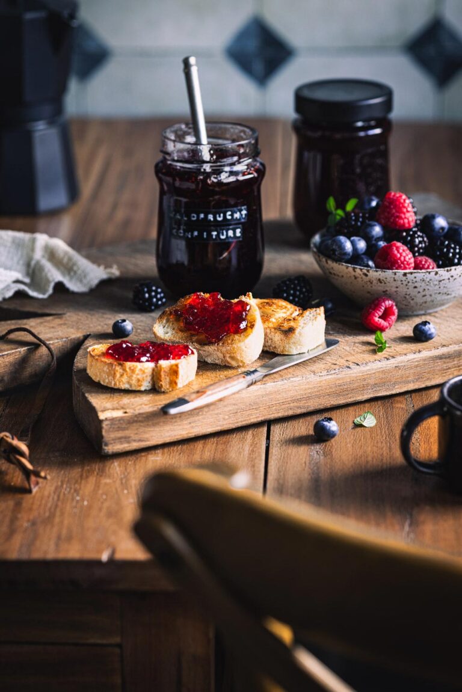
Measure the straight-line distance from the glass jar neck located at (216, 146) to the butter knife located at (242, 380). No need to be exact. 18 cm.
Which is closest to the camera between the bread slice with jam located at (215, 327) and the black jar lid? The bread slice with jam.
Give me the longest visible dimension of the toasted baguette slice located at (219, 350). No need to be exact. 7 cm.
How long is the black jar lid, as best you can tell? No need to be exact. 8 cm.
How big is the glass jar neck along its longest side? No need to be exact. 7 cm.
